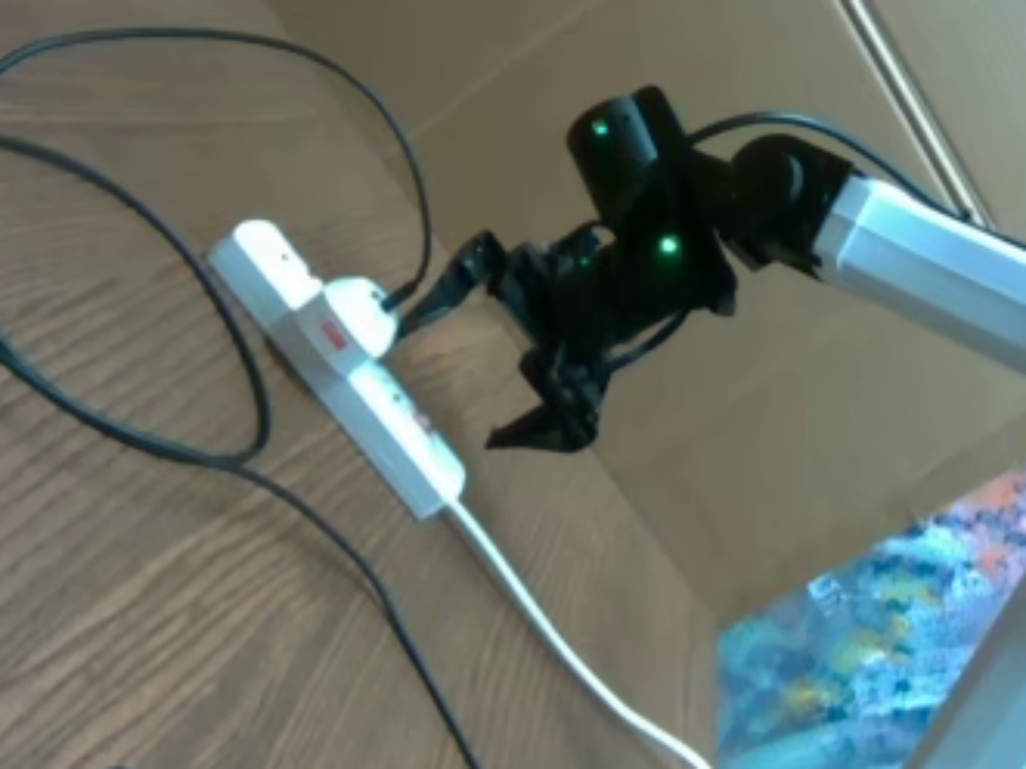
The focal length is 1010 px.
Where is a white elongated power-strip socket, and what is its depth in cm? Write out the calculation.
Position in the image: (323, 317)
Edges: (246, 220), (463, 483)
Apparent span = √((463 - 246)² + (483 - 220)²) = 341 px
True span ≈ 20.5 cm
Distance from the camera = focal length · true span / apparent span = 1010 · 20.5 / 341 = 60.7 cm
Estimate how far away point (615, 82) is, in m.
0.923
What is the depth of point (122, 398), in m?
0.454
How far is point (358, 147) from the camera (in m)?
0.917
